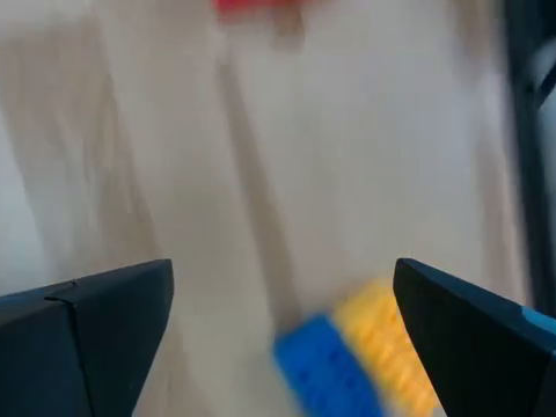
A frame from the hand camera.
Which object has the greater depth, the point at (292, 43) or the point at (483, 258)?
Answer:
the point at (483, 258)
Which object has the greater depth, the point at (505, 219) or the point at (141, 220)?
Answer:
the point at (505, 219)
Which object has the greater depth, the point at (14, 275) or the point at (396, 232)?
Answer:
the point at (396, 232)
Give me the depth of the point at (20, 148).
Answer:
15 cm
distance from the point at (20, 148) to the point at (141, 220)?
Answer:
6 cm
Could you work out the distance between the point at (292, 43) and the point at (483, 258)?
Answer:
15 cm
